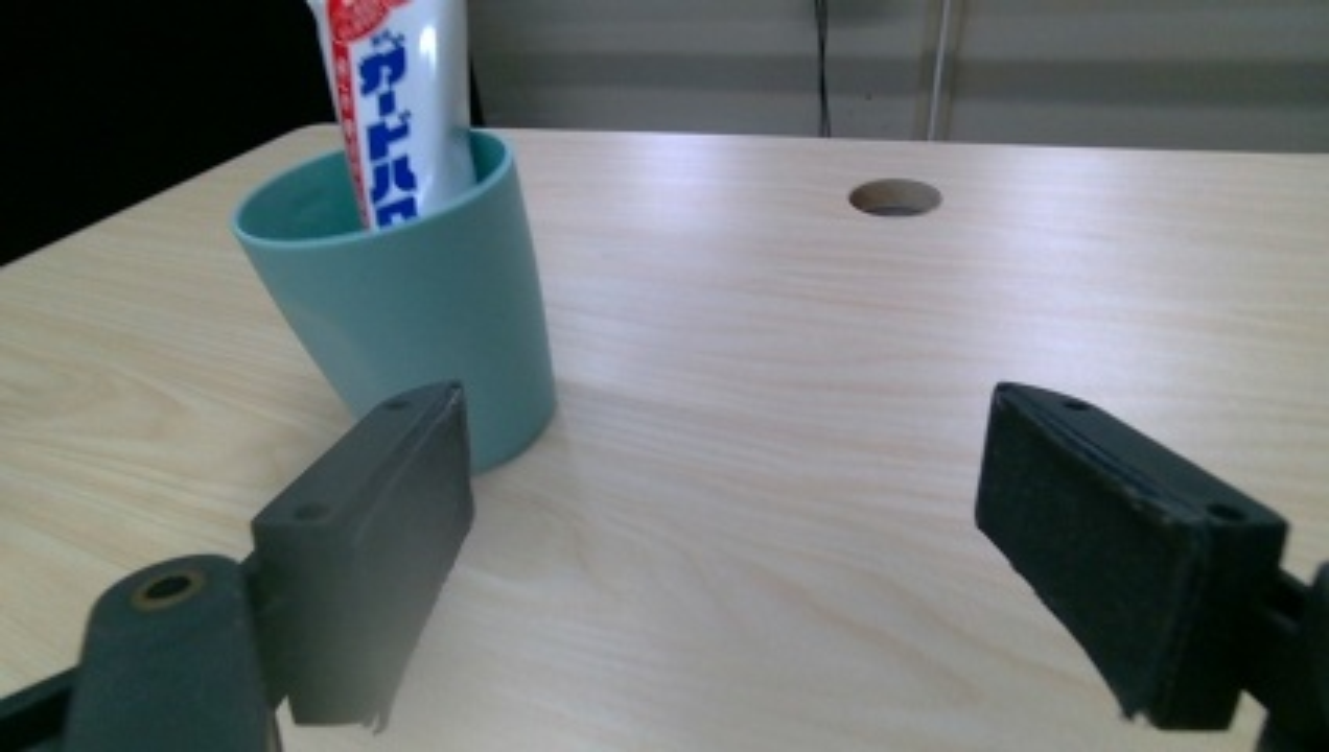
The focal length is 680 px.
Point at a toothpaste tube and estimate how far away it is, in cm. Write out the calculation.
Location: (393, 39)
Opposite edges: (340, 115), (464, 85)
Size in pixels = sqrt((464 - 340)**2 + (115 - 85)**2) = 128 px
Real size ~ 4.2 cm
Depth = focal length * real size / size in pixels = 680 * 4.2 / 128 = 22.3 cm
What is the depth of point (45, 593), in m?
0.227
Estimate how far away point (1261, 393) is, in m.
0.233
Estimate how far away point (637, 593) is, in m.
0.201
